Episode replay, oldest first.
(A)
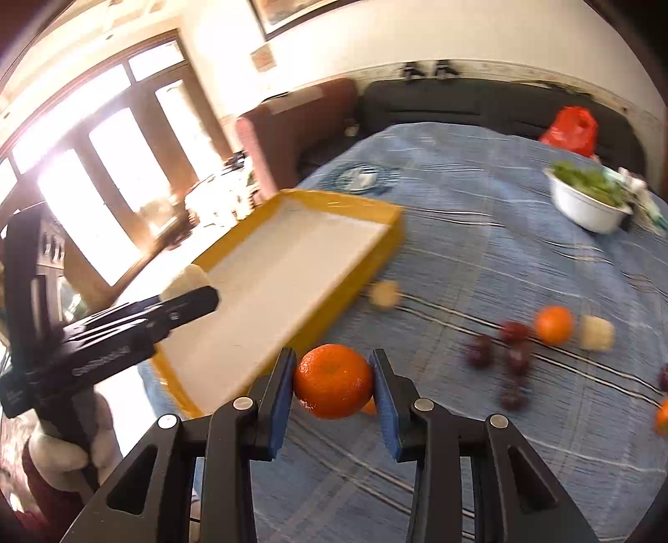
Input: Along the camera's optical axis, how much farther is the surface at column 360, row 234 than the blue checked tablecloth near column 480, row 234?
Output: Roughly 64 millimeters.
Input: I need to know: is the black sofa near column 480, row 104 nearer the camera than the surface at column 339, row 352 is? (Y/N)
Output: N
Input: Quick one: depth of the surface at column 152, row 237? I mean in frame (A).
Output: About 2524 millimeters.
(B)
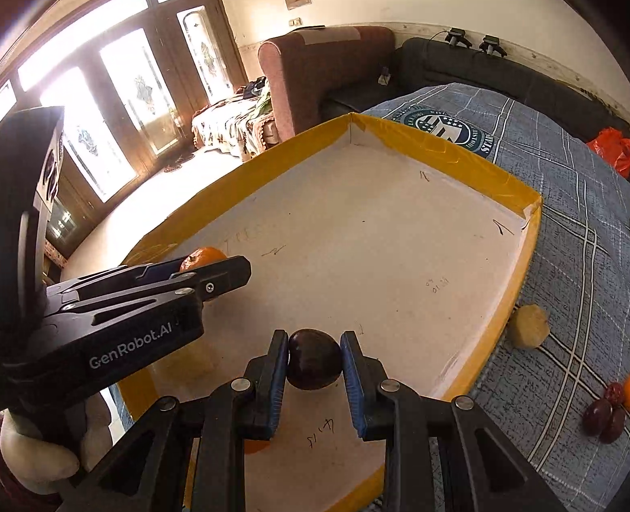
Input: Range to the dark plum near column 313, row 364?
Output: Estimated at 104 millimeters.
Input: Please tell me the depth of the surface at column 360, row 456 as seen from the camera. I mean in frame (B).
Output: Its depth is about 98 millimeters.
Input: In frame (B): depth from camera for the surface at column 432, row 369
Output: The camera is 123 millimeters from the surface at column 432, row 369.
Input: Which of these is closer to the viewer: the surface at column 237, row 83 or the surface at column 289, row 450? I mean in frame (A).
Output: It looks like the surface at column 289, row 450 is nearer.
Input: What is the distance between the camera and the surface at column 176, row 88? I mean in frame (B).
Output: About 2042 millimeters from the camera.
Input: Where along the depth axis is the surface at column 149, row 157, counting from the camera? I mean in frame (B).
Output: Its depth is about 2277 millimeters.
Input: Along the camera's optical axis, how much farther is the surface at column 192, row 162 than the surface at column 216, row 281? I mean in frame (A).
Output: 2251 millimeters.
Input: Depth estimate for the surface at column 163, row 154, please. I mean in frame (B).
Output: It's roughly 2387 millimeters from the lens.
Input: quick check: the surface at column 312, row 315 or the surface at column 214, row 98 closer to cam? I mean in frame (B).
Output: Should be the surface at column 312, row 315.
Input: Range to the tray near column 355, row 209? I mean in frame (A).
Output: Estimated at 347 millimeters.
